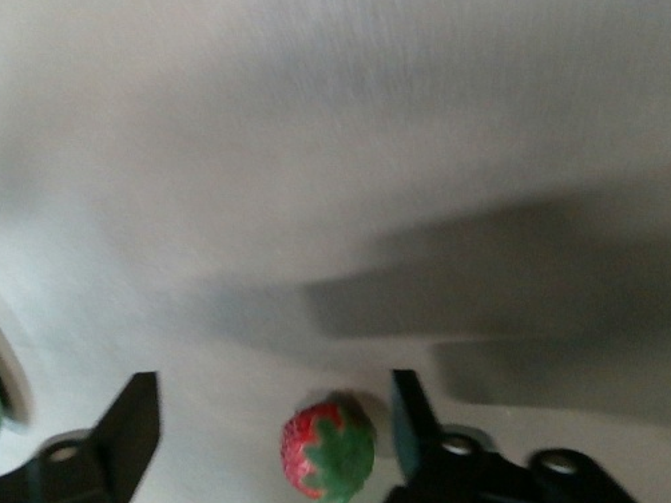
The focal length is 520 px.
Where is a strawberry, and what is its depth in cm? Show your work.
Position in the image: (328, 442)
Edges: (283, 427), (368, 475)
Size in the image = √((368 - 283)² + (475 - 427)²) = 98 px
True size ≈ 3.5 cm
Depth = focal length · true size / size in the image = 520 · 3.5 / 98 = 18.6 cm
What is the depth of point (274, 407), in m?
0.22
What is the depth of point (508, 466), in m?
0.11
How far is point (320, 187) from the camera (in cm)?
15.5
